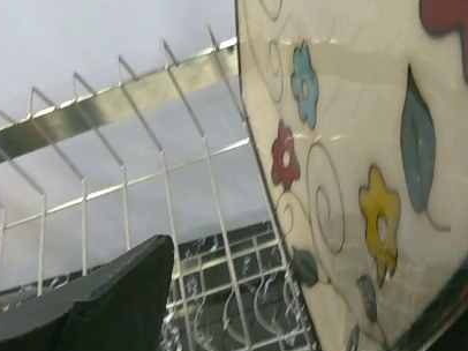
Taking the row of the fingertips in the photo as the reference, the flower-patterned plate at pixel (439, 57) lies above it.
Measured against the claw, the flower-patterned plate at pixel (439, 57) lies right.
